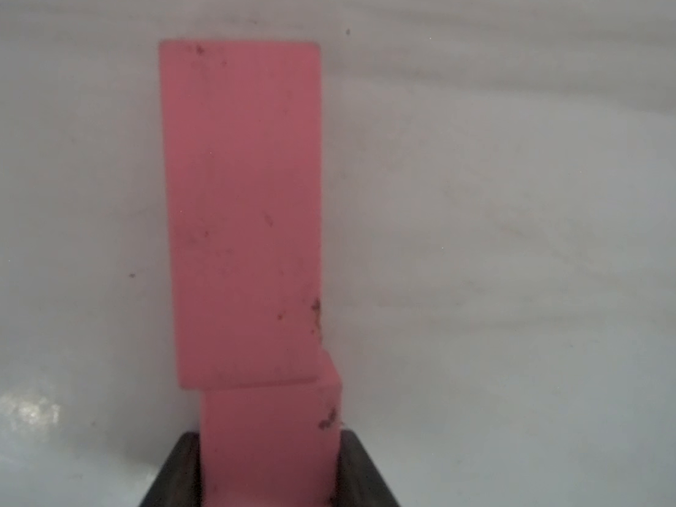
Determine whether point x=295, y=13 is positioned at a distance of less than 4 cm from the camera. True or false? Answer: false
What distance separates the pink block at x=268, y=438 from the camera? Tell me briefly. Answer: The depth at the pink block at x=268, y=438 is 8.1 cm.
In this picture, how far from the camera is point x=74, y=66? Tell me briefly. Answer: From the lens, point x=74, y=66 is about 7.0 cm away.
